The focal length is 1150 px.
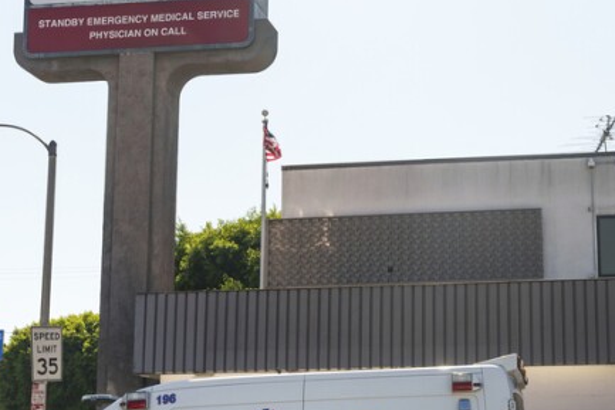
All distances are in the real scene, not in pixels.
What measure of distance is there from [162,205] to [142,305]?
227cm

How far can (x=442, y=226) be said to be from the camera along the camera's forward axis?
2134 cm

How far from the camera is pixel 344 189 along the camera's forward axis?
22090 millimetres

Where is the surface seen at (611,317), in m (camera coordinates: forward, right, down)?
(16.14, 4.35, 1.60)

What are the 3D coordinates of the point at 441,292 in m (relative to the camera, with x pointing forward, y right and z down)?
(16.73, 1.95, 1.29)

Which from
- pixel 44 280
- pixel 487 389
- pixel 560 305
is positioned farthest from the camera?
pixel 44 280

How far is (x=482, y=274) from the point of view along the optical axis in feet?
68.3

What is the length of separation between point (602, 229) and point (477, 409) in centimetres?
1113

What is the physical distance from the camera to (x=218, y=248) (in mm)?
49666

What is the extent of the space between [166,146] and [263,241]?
10.9 ft

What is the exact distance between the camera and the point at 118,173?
64.2ft

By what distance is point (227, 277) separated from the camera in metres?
49.0

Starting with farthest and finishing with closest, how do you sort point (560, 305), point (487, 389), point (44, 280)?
1. point (44, 280)
2. point (560, 305)
3. point (487, 389)

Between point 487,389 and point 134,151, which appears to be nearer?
point 487,389

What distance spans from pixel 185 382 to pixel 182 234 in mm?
41669

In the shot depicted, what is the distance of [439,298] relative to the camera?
16730mm

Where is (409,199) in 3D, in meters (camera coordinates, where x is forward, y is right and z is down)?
(21.68, 1.92, -0.11)

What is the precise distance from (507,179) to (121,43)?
7284 millimetres

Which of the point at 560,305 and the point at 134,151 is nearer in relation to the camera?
the point at 560,305

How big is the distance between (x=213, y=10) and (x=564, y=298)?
784 centimetres

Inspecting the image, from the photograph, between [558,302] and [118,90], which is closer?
[558,302]

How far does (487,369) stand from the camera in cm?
1059

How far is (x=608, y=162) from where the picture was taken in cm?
2089
